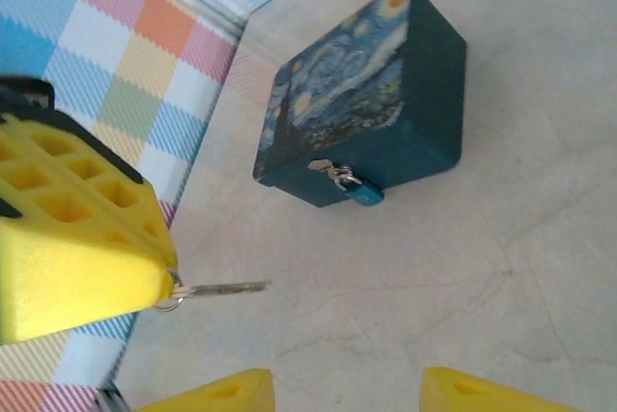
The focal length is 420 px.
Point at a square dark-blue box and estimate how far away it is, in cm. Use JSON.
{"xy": [369, 100], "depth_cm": 29.0}
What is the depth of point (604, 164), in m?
0.23
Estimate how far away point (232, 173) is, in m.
0.61
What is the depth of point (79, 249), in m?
0.10
